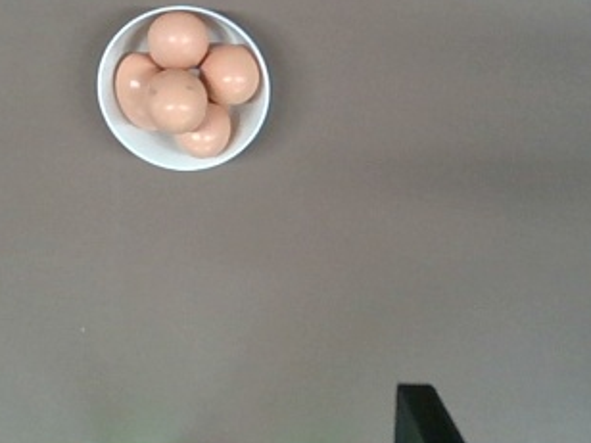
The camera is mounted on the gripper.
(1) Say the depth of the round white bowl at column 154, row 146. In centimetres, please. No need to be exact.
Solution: 54 cm
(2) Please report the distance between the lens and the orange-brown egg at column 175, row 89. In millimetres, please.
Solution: 484 mm
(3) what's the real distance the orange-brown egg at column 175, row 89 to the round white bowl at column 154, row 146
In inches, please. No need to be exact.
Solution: 3 in
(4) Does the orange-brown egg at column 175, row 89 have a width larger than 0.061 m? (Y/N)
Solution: N
